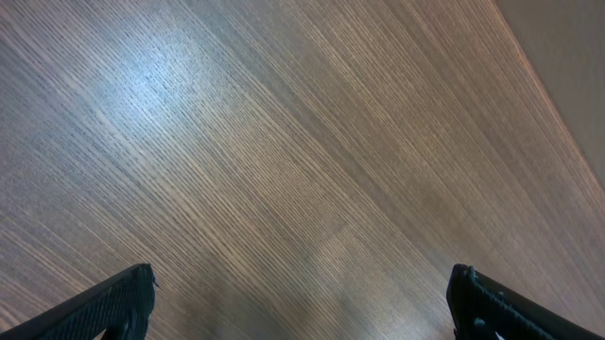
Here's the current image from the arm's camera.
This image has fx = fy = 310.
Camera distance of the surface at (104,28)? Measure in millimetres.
228
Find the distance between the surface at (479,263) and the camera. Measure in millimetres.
324
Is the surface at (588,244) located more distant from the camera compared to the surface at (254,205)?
yes
